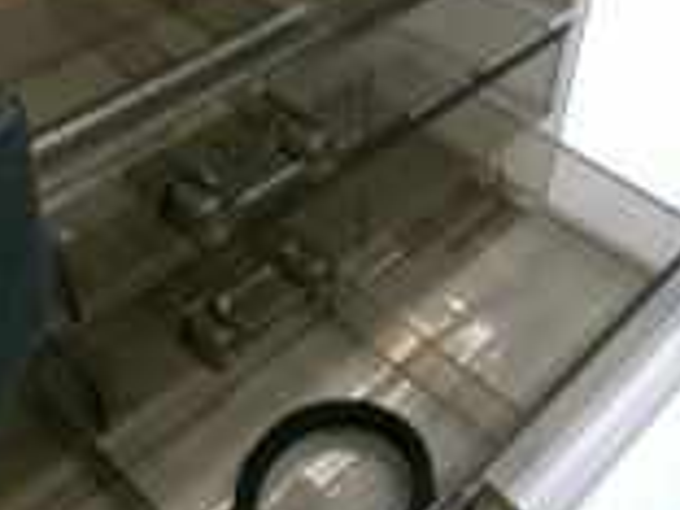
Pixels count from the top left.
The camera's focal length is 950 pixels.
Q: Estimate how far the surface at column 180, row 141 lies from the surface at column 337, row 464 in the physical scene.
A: about 96 millimeters
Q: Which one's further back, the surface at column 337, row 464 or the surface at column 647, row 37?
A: the surface at column 647, row 37
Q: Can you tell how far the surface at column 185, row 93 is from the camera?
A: about 161 millimeters
